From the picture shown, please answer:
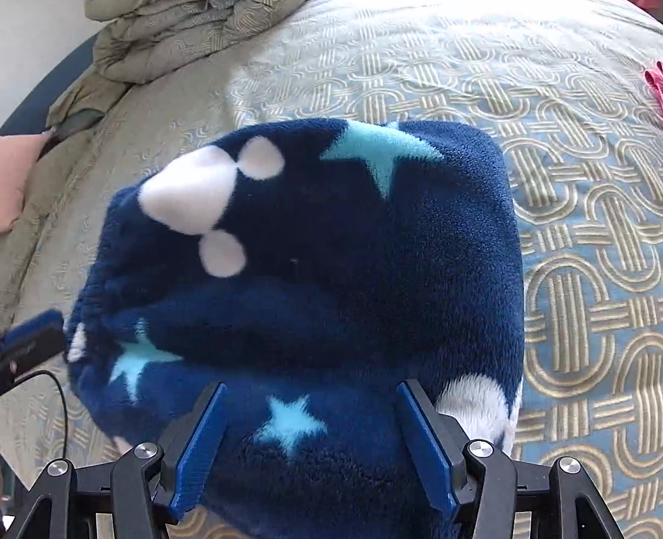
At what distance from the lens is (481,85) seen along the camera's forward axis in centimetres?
25.5

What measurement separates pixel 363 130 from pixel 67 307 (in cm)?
44.3

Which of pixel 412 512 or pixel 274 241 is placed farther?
pixel 274 241

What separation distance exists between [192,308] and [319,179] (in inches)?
3.49

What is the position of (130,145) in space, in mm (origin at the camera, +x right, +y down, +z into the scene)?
(-375, -244, 500)

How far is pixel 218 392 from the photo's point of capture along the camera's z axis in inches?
4.03

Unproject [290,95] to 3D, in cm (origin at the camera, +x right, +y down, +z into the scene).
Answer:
(-4.6, -21.1, 35.1)

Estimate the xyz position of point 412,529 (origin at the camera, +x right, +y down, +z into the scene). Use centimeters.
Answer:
(3.0, 8.7, 8.2)

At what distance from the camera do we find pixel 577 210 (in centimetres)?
17.2

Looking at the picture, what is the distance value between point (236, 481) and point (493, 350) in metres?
0.111

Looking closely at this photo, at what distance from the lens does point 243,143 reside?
6.08 inches

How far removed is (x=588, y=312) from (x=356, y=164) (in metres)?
0.154

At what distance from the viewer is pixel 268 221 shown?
148 millimetres

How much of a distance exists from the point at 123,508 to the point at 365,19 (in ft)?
1.970

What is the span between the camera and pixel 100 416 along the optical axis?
5.36 inches

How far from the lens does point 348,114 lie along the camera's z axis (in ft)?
0.951

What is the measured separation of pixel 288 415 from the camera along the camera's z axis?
0.116m

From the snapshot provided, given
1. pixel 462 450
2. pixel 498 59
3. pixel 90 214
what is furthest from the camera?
pixel 90 214

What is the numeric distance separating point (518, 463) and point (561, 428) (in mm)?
93

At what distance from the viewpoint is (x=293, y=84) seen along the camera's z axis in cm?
36.4

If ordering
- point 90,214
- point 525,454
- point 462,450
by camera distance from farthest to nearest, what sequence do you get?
point 90,214 > point 525,454 > point 462,450

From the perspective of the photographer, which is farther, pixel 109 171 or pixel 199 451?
pixel 109 171

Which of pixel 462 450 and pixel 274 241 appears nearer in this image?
pixel 462 450
